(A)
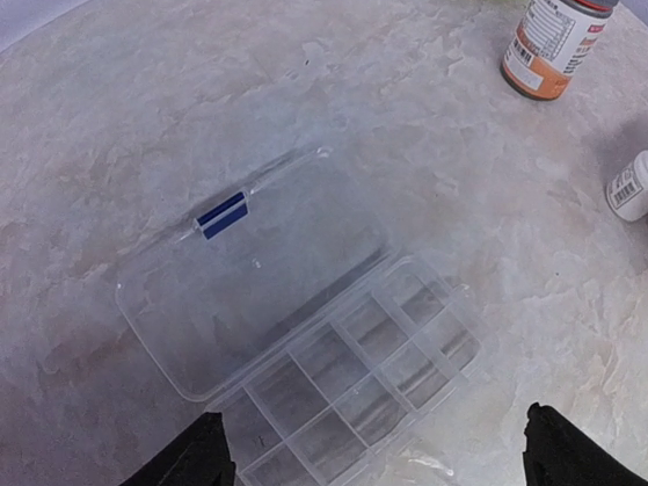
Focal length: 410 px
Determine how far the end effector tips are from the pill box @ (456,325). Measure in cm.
11.4
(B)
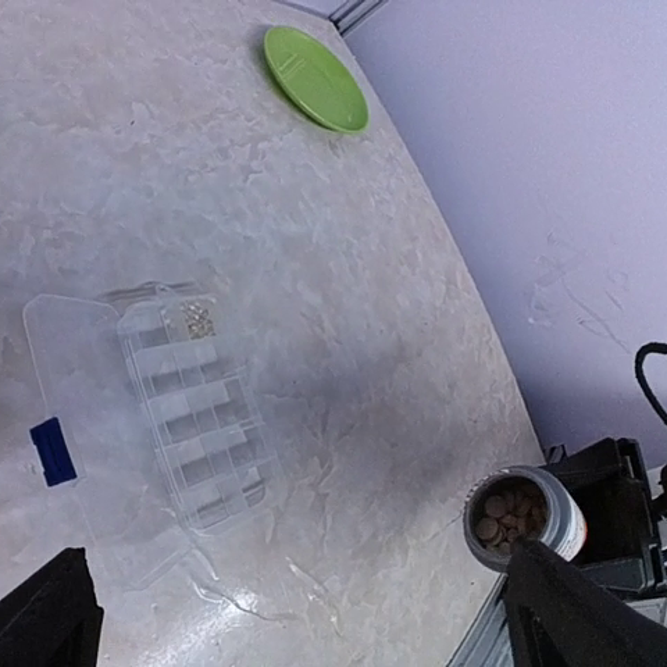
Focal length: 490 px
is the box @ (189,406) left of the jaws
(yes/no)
Yes
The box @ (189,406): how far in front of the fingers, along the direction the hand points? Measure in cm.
16.3
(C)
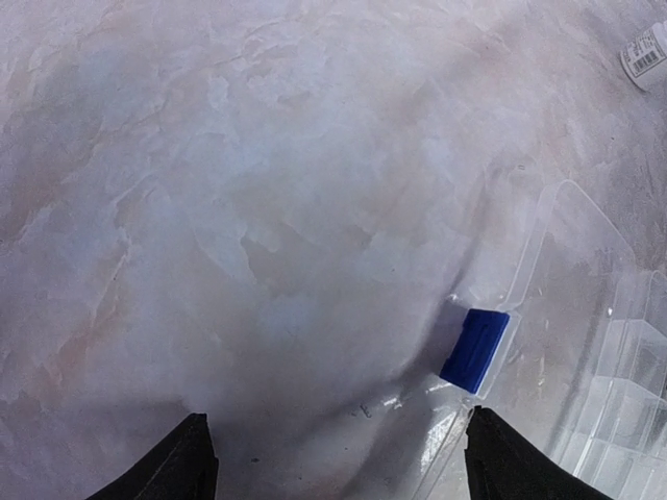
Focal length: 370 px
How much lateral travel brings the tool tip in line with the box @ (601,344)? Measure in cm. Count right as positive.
11.4
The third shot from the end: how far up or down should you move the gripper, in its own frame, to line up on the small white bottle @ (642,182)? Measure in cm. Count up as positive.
2.1
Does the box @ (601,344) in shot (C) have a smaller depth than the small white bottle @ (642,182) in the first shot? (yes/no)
Yes
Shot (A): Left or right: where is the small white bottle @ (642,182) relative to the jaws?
right
